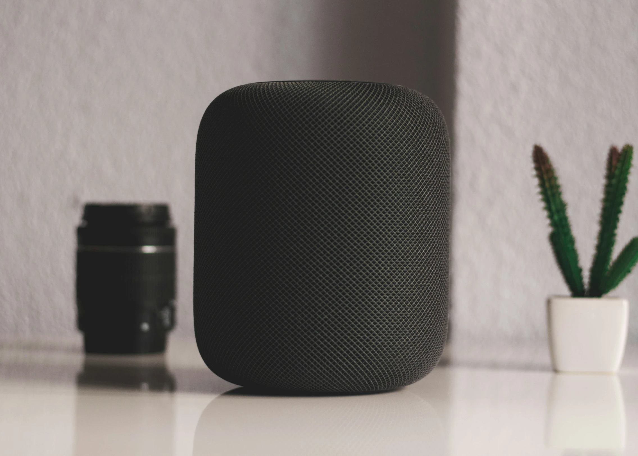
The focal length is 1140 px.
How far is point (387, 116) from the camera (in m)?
0.594
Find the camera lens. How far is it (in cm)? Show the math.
Location: (125, 278)
Edges: (124, 352), (127, 205)
Span in the image = √((127 - 124)² + (352 - 205)²) = 147 px
Real span ≈ 9.8 cm
Distance from the camera = focal length × real span / span in the image = 1140 × 9.8 / 147 = 76.0 cm
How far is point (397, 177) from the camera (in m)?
0.591
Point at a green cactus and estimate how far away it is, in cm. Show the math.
Location: (559, 222)
Edges: (537, 146), (578, 295)
Span in the image = √((578 - 537)² + (295 - 146)²) = 155 px
Real span ≈ 9.8 cm
Distance from the camera = focal length × real span / span in the image = 1140 × 9.8 / 155 = 72.1 cm
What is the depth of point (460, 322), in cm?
86.2
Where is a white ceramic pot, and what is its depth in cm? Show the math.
Location: (587, 333)
Edges: (549, 336), (626, 329)
Span in the image = √((626 - 549)² + (336 - 329)²) = 77 px
Real span ≈ 4.8 cm
Distance from the camera = focal length × real span / span in the image = 1140 × 4.8 / 77 = 71.1 cm
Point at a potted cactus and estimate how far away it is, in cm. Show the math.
Location: (587, 305)
Edges: (589, 370), (610, 148)
Span in the image = √((610 - 589)² + (370 - 148)²) = 223 px
Real span ≈ 14.0 cm
Distance from the camera = focal length × real span / span in the image = 1140 × 14.0 / 223 = 71.6 cm
